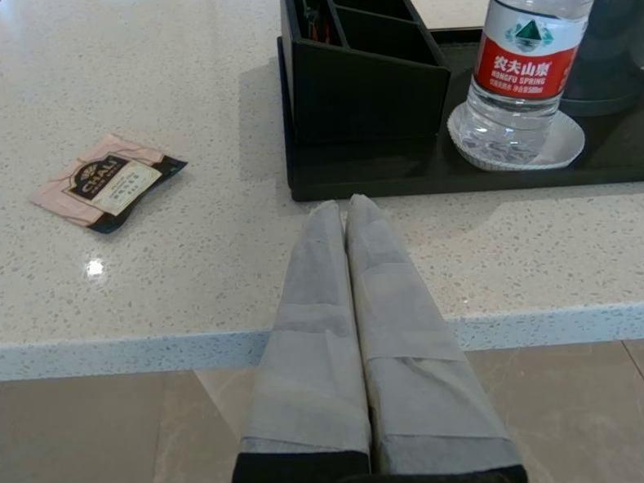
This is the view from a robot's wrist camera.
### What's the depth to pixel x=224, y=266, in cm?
34.5cm

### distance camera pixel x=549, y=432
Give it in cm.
116.9cm

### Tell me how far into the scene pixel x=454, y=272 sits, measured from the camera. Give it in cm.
34.4cm

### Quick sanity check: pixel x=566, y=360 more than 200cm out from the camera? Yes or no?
No

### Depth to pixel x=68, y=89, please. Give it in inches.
20.2in

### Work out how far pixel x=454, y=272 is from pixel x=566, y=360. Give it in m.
1.103m

